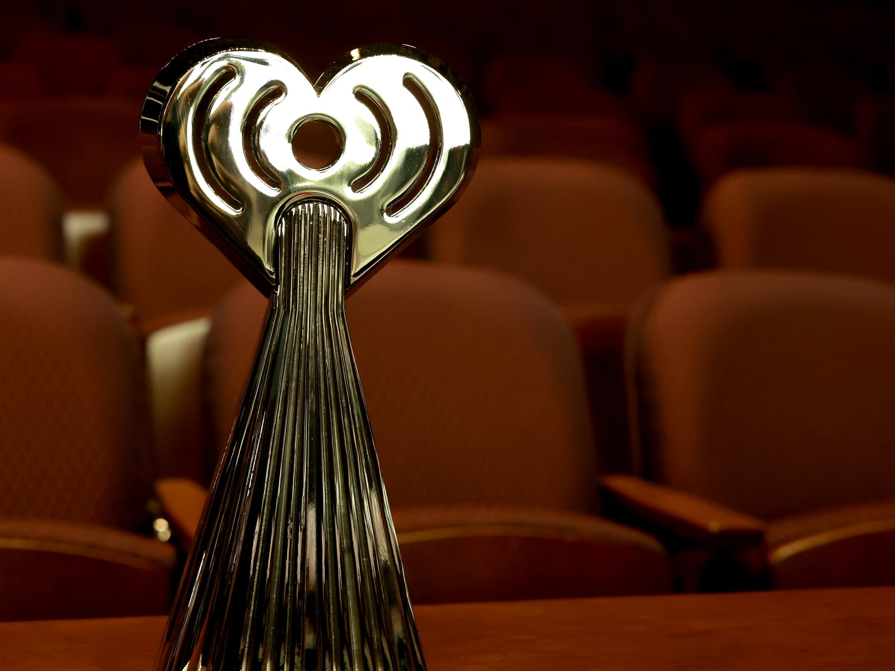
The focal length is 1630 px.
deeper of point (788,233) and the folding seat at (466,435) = point (788,233)
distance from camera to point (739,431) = 1.86 m
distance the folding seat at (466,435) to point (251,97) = 0.86 m
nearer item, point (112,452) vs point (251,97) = point (251,97)
